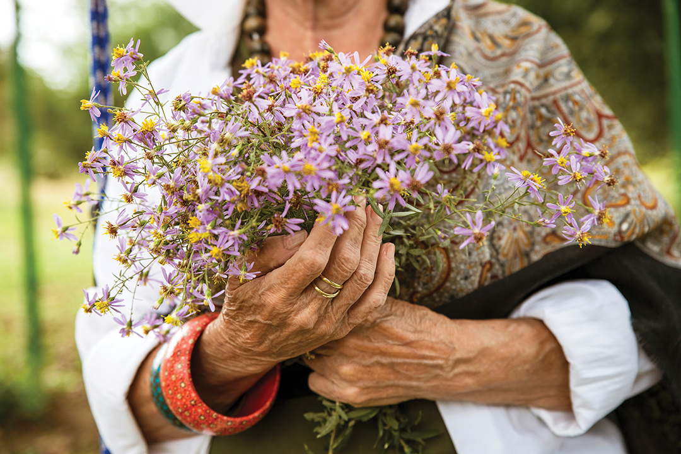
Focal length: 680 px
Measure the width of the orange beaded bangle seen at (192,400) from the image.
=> Close to 8.0 cm.
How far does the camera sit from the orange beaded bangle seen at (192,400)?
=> Depth: 47.3 cm.
